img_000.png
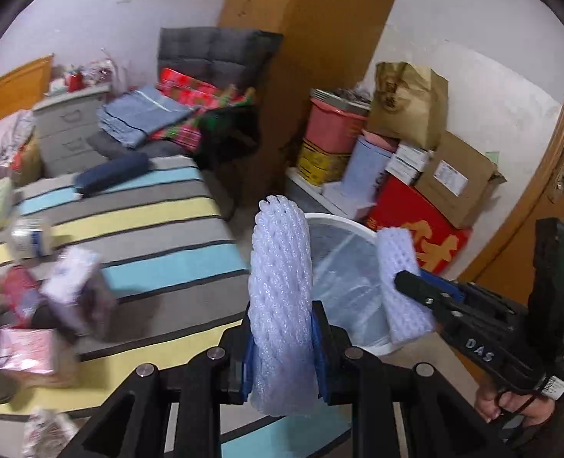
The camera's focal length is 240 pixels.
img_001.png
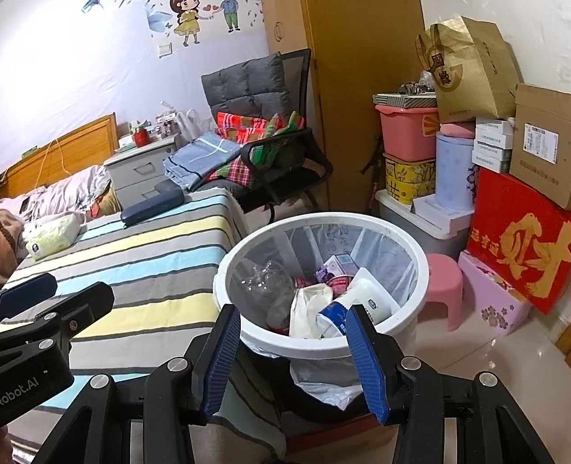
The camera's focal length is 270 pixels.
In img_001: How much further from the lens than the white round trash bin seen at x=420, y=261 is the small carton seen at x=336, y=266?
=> About 10.8 centimetres
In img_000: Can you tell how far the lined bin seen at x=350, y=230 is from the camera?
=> About 39.5 centimetres
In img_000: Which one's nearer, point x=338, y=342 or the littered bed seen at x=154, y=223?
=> Point x=338, y=342
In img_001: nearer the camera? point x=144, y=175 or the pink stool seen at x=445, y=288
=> The pink stool seen at x=445, y=288
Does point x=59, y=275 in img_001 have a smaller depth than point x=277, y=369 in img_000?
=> No
